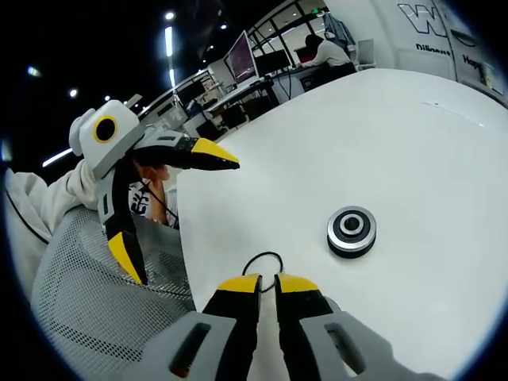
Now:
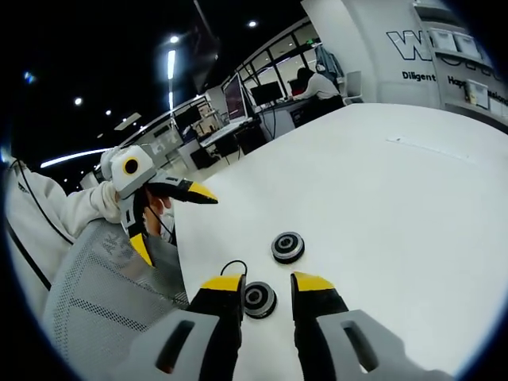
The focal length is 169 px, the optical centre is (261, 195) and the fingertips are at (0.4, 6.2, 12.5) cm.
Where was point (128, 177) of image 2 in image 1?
[102, 146]
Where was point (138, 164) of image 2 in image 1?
[116, 125]
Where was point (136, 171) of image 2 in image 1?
[114, 135]
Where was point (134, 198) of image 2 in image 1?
[114, 175]
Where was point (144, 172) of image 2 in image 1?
[126, 135]
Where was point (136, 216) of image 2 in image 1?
[116, 202]
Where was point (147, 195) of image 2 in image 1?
[135, 167]
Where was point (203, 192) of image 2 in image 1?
[215, 152]
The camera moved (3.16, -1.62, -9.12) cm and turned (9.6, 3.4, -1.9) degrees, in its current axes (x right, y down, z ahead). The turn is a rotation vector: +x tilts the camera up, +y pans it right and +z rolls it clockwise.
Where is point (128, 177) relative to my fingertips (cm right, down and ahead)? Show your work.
Match in image 1: (102, 146)
Lens distortion: too large to triangulate
Depth ≈ 19.2 cm
Right of the camera ≈ -19.9 cm
Down from the camera ≈ -2.7 cm
From the fingertips = (right, down, depth) - fingertips = (-19.9, -2.7, 19.2) - (0.4, 6.2, 12.5) = (-20.3, -8.9, 6.7) cm
Is that point where the fingertips would close? no
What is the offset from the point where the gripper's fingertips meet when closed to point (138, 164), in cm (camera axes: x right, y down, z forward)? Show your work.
Match in image 1: (116, 125)
Lens distortion: too large to triangulate
Depth ≈ 20.3 cm
Right of the camera ≈ -18.7 cm
Down from the camera ≈ -4.7 cm
From the fingertips = (right, down, depth) - fingertips = (-18.7, -4.7, 20.3) - (0.4, 6.2, 12.5) = (-19.1, -10.9, 7.8) cm
Is that point where the fingertips would close? no
